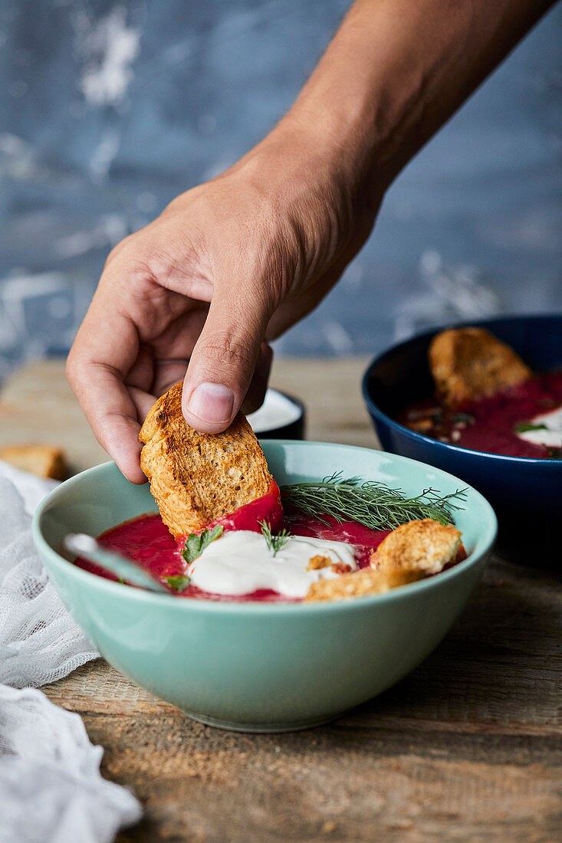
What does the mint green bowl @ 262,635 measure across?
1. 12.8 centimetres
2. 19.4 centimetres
1

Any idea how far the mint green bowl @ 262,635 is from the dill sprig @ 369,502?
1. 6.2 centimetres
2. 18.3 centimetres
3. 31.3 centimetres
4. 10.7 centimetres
4

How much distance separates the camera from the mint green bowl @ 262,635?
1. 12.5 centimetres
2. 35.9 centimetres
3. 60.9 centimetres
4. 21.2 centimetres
2

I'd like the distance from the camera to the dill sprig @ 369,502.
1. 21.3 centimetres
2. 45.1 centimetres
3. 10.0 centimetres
2

